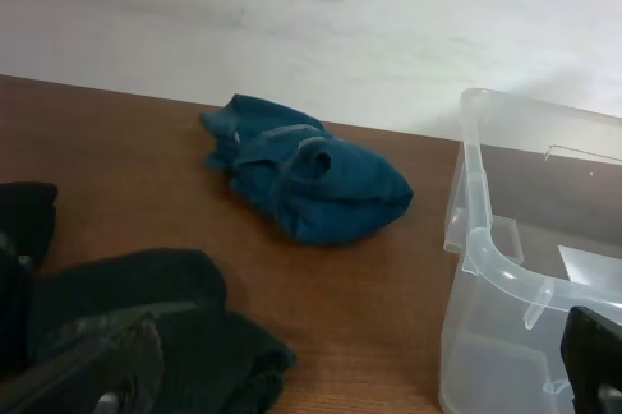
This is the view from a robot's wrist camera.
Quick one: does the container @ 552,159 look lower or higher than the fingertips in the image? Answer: higher
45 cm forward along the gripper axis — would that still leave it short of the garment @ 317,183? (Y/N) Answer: N
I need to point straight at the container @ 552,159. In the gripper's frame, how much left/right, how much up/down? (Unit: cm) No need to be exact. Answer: right 19 cm; down 9 cm
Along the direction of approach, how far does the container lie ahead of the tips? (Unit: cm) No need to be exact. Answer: 32 cm
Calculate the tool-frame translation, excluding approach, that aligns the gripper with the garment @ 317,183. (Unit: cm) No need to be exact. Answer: left 4 cm; down 8 cm
